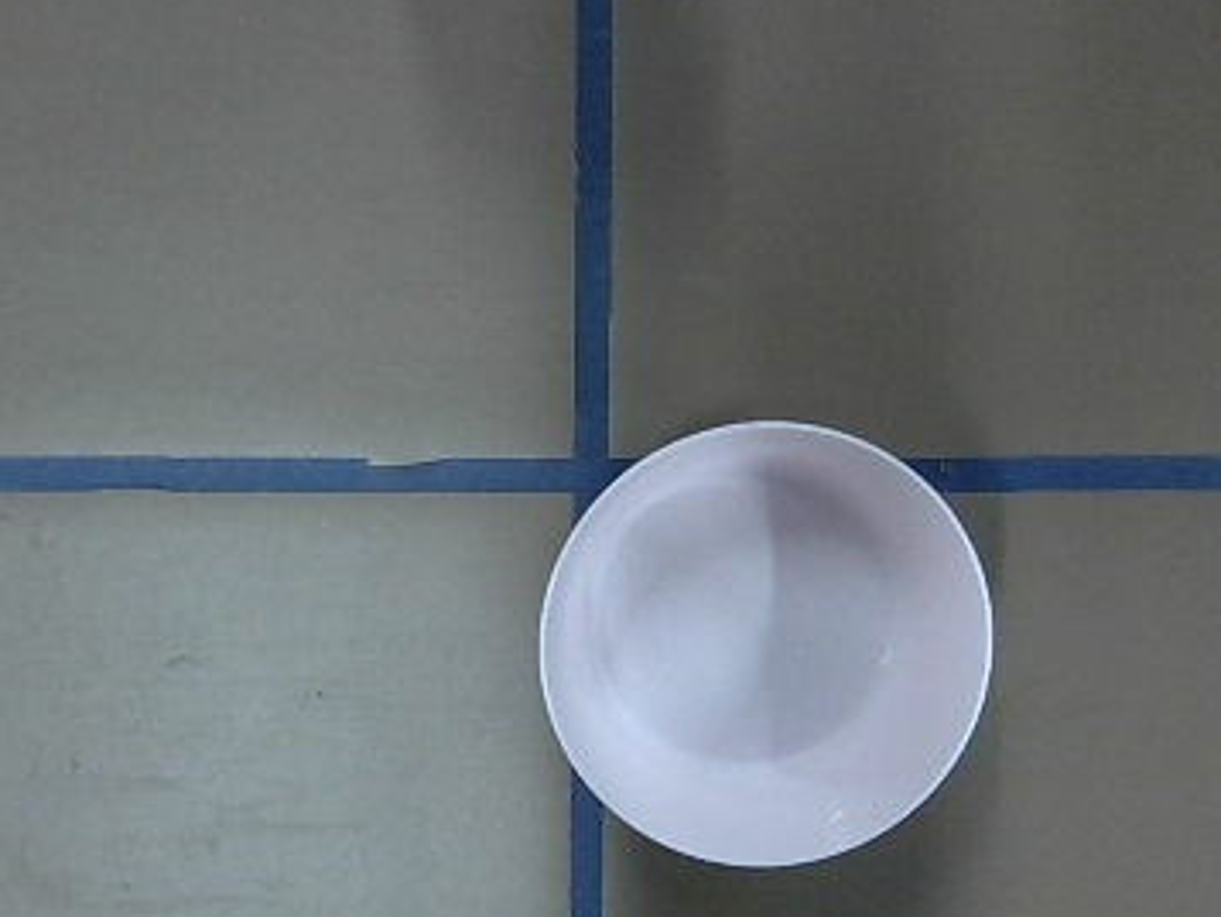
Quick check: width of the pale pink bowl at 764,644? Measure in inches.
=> 4.8 in.
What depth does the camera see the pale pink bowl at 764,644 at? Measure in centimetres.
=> 45.6 cm.
